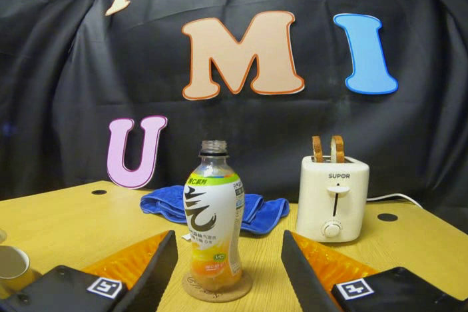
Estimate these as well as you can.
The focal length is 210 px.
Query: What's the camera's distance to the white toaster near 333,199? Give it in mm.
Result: 327 mm
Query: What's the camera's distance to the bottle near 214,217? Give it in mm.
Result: 193 mm
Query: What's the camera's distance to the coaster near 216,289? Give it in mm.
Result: 204 mm
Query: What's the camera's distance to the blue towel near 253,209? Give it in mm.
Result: 475 mm
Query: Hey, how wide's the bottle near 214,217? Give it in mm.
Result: 57 mm
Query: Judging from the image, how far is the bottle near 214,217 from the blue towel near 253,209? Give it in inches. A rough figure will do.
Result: 12 in
